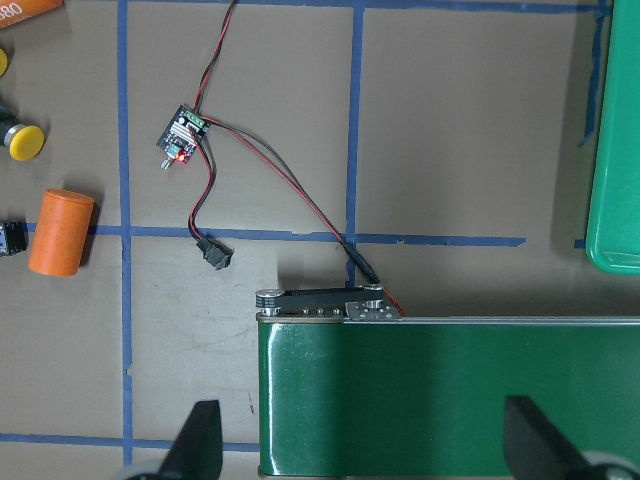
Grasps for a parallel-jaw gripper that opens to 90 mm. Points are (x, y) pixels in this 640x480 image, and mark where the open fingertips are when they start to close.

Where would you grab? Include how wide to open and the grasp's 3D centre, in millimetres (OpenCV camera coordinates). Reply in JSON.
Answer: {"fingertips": [[202, 267], [225, 237]], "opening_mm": 41, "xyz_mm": [-115, 11, 493]}

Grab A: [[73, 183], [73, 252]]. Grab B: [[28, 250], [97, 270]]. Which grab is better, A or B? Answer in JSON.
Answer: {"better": "B", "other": "finger_hits_object"}

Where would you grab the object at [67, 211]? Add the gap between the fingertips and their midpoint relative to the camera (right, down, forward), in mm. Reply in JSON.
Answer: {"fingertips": [[34, 206], [103, 254]], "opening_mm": 86, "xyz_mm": [-265, -12, 485]}

